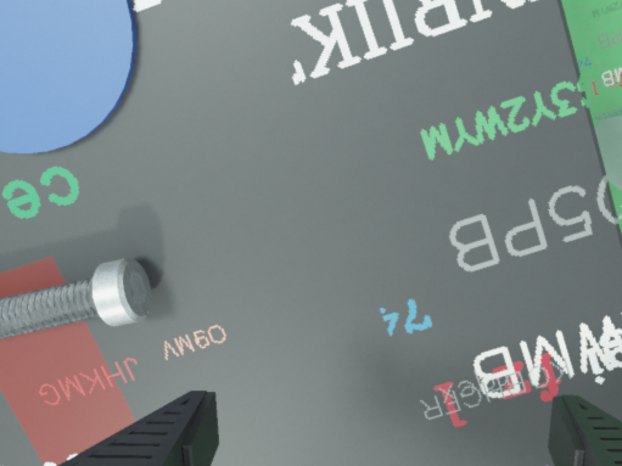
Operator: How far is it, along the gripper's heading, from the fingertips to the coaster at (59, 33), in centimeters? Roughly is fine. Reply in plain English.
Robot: The approach depth from the fingertips to the coaster at (59, 33) is about 9 cm.
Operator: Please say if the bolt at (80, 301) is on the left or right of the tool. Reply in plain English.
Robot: Horizontally, the bolt at (80, 301) is offset from the gripper to the left.
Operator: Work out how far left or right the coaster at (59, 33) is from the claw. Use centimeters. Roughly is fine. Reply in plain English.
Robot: The horizontal offset in the image from the tool tip to the coaster at (59, 33) is 12 cm left.
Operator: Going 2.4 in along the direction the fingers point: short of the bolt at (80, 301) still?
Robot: yes
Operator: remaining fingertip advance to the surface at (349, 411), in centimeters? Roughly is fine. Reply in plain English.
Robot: Along the tool axis, the surface at (349, 411) sits beyond the tool tip by 9 cm.
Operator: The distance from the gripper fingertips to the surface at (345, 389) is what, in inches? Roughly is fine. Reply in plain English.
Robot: From the end effector fingertips to the surface at (345, 389) it is 4 in.
